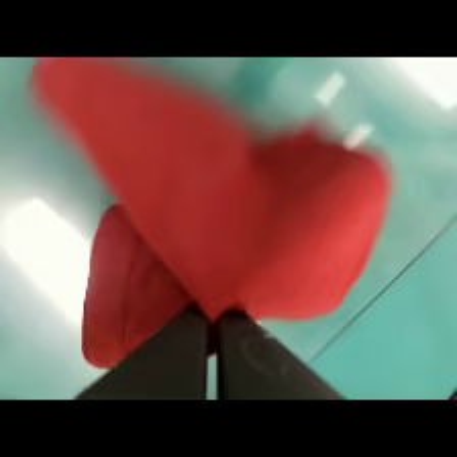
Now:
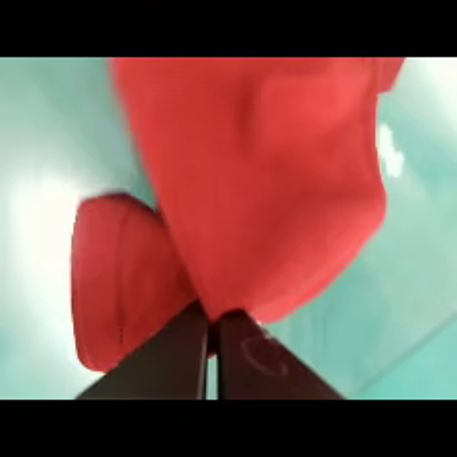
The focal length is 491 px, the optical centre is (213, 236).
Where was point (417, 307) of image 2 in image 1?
[393, 240]
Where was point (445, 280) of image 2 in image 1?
[419, 210]
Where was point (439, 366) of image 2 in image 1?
[419, 296]
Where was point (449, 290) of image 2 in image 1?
[424, 220]
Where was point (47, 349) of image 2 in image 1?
[24, 326]
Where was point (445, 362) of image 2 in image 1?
[425, 291]
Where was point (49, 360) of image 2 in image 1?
[28, 336]
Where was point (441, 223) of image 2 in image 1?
[410, 153]
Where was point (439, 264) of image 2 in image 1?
[412, 195]
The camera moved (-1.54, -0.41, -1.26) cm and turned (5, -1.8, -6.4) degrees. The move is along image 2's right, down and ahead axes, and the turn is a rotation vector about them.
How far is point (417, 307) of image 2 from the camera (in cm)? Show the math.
In image 1: (393, 240)
Lens distortion: small
Corrected for the turn = (393, 240) rotated by (-5, 1.8, 6.4) degrees = (408, 305)
Shift in x = 408 - 417 = -9 px, too small to triangulate
Estimated depth: about 54.1 cm
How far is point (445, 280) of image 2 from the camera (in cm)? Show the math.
In image 1: (419, 210)
Lens distortion: small
Corrected for the turn = (419, 210) rotated by (-5, 1.8, 6.4) degrees = (437, 277)
Shift in x = 437 - 445 = -8 px, too small to triangulate
Estimated depth: about 54.7 cm
